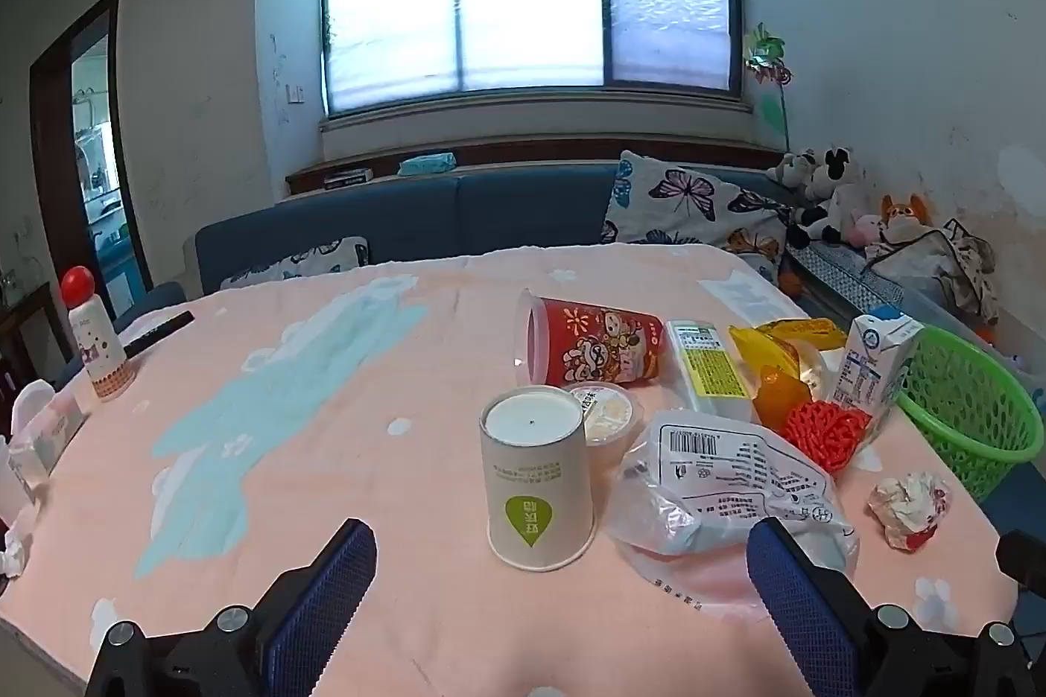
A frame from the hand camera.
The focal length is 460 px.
(1) What's the actual width across the paper cup located at (531, 430)? Roughly is fine. Tell me briefly.
Solution: In reality, the paper cup located at (531, 430) is 2 inches wide.
(2) So how far away from us is the red cup located at (573, 342) in this picture? Roughly is fine. Tell me briefly.
Solution: The red cup located at (573, 342) has a depth from the camera of 13 inches.
(3) How much length does the paper cup located at (531, 430) have? Roughly is fine. Tell me briefly.
Solution: A ruler laid along the paper cup located at (531, 430) would read about 4 inches.
(4) Could you estimate how far the paper cup located at (531, 430) is from the camera? Roughly is fine. Tell me briefly.
Solution: The camera sees the paper cup located at (531, 430) at a depth of 9 inches.
